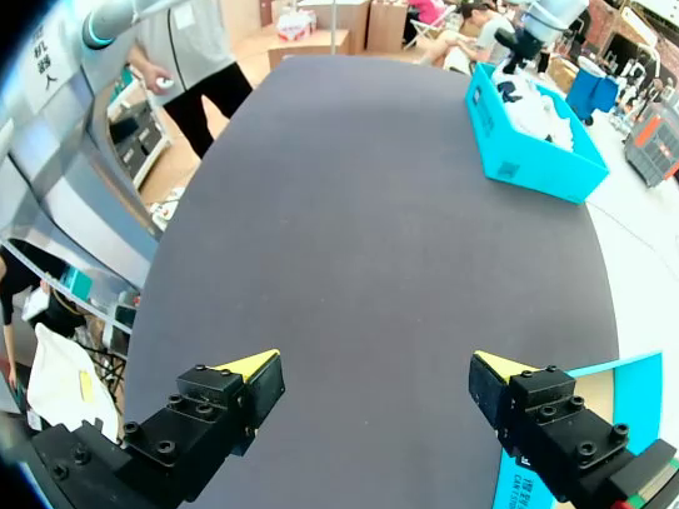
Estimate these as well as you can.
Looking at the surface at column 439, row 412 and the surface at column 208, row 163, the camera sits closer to the surface at column 439, row 412.
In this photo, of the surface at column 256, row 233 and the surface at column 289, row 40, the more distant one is the surface at column 289, row 40.
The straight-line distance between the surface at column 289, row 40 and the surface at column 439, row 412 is 254.5 cm.
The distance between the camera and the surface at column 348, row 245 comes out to 42.2 cm.
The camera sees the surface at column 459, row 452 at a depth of 26.7 cm.
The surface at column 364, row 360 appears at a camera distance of 34.2 cm.
